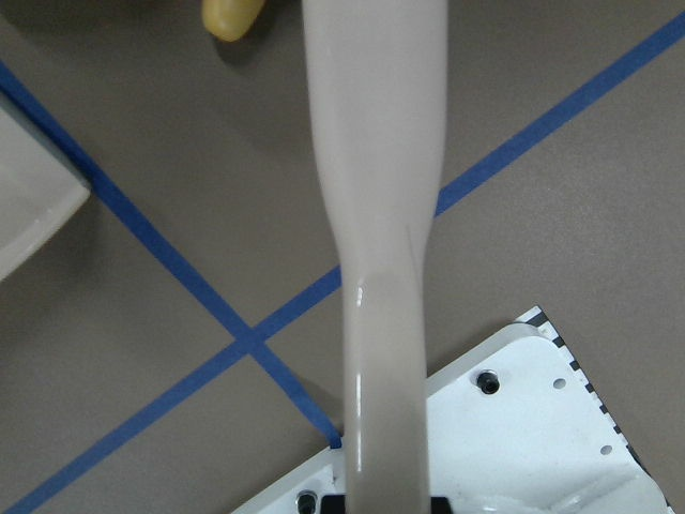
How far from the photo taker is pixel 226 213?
0.760ft

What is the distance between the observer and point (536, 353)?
10.09 inches

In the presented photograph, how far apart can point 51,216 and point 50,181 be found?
15mm

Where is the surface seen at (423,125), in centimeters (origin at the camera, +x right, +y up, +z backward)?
(2.0, 3.3, -12.6)

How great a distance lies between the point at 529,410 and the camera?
26.8 centimetres

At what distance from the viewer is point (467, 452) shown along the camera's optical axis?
27.3 cm

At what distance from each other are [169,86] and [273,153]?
51mm

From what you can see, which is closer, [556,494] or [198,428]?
[198,428]

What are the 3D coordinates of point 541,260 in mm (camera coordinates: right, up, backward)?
(101, -3, -254)

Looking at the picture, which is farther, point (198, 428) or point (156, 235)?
point (198, 428)

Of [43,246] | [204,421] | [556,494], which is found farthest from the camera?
[556,494]

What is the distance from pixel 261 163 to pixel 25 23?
108 mm

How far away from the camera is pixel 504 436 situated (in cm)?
27.2

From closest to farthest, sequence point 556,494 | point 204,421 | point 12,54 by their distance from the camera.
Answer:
point 12,54 < point 204,421 < point 556,494

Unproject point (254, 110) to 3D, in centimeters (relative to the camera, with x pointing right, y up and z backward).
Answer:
(-3.9, 6.3, -21.7)

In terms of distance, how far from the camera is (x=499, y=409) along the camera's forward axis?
10.45 inches

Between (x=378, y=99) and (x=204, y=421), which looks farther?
(x=204, y=421)

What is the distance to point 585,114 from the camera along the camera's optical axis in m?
0.230

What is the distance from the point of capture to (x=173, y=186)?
0.225 meters

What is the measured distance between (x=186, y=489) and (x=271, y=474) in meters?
0.049

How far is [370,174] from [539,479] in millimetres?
245

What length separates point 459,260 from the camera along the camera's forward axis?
0.250m

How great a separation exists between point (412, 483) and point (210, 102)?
17.1cm
